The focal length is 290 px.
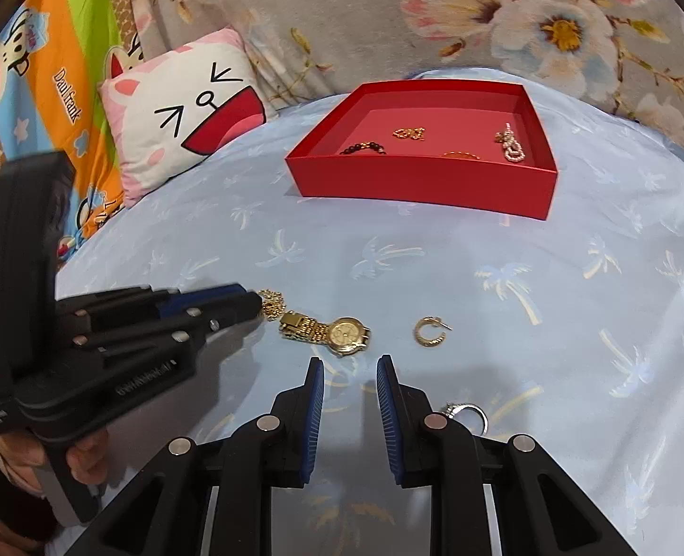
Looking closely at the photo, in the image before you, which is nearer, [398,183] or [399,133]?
[398,183]

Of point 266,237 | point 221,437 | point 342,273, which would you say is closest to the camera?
point 221,437

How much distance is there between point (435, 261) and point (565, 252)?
0.350 feet

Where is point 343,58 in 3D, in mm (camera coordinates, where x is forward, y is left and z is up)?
(460, 0, 433)

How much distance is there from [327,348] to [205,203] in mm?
296

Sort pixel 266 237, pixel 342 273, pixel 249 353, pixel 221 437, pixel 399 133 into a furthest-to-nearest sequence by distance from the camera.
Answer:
pixel 399 133
pixel 266 237
pixel 342 273
pixel 249 353
pixel 221 437

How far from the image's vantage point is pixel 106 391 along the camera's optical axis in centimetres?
7.3

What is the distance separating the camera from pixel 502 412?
0.116 m

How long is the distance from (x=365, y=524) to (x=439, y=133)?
38.4 centimetres

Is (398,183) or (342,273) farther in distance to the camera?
(398,183)

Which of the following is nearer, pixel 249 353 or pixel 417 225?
pixel 249 353

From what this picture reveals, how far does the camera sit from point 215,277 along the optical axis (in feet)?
0.778

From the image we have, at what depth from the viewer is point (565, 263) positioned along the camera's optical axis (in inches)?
6.57

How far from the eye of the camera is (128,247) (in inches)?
13.48

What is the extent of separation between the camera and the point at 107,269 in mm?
320

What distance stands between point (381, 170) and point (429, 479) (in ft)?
0.741

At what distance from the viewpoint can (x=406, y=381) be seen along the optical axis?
0.141 m

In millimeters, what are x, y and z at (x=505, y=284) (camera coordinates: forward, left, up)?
(169, -106, -3)

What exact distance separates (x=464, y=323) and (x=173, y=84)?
64.5cm

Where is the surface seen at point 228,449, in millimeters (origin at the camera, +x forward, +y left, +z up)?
(63, 30, -44)

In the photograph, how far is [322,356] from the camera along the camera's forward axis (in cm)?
16.3

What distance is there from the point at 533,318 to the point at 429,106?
36.5 cm

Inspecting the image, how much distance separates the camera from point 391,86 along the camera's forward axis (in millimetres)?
373
